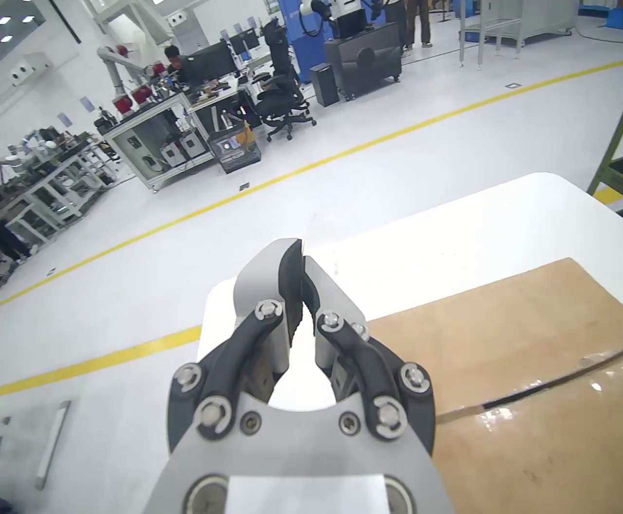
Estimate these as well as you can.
Distance from camera: which is greater, pixel (467, 227) or pixel (147, 438)?
pixel (147, 438)
Compare the depth of pixel (538, 406) and pixel (277, 213); which is closer to the camera?
pixel (538, 406)
Pixel (55, 130) is how far from the camera?
414 cm
What distance separates pixel (82, 294) from the camera?
210 cm
the depth at pixel (328, 19)?
283 cm
